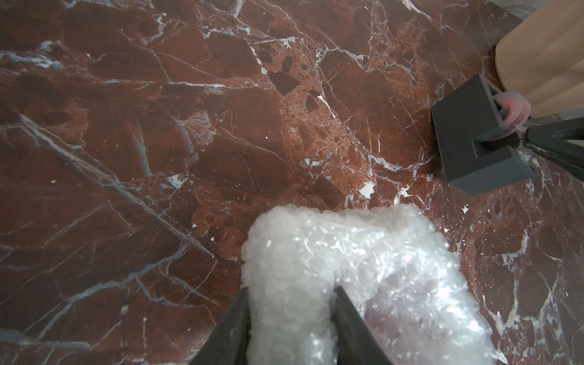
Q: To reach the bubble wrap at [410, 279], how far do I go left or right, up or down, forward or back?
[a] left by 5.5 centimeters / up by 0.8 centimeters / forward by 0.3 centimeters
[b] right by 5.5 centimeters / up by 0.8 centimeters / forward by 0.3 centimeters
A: b
